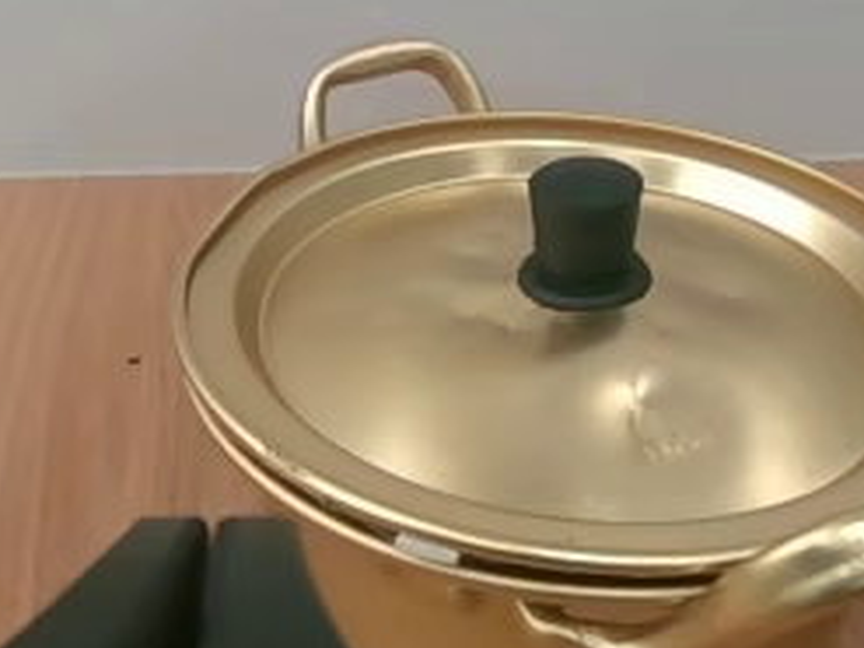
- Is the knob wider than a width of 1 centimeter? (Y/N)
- Y.
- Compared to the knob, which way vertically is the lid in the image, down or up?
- Down.
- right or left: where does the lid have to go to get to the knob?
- Right.
